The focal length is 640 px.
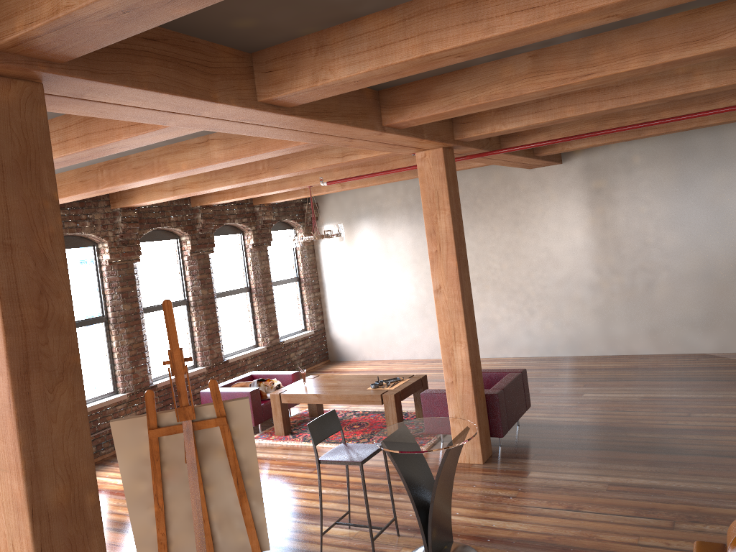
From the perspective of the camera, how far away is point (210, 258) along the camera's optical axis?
398 inches

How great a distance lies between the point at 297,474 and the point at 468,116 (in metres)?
3.97

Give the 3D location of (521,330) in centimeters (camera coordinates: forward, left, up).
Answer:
(1064, -256, -141)

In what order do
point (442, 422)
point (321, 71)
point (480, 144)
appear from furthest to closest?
point (480, 144), point (442, 422), point (321, 71)

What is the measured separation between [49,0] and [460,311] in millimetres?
4743

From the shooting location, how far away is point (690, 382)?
313 inches

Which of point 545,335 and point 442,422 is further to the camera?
point 545,335

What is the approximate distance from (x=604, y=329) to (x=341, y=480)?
5564mm

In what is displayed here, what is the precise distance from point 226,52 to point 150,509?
96.0 inches

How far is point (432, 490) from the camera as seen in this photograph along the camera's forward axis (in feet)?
14.9

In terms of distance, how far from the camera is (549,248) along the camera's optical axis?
10.3 m

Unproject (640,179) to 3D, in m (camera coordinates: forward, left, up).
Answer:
(9.57, -4.09, 1.01)

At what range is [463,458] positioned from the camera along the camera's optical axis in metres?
6.23

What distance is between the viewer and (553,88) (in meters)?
4.17

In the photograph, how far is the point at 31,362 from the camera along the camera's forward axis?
235cm

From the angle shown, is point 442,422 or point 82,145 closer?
point 82,145

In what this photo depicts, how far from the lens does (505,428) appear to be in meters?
6.45

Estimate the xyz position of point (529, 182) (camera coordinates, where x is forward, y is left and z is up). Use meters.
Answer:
(10.39, -2.63, 1.04)

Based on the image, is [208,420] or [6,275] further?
[208,420]

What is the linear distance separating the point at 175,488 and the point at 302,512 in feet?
8.14

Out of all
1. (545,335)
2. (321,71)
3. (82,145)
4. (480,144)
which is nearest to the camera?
(321,71)

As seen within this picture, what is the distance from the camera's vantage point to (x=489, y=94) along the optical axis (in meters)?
4.34

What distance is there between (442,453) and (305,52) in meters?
4.69
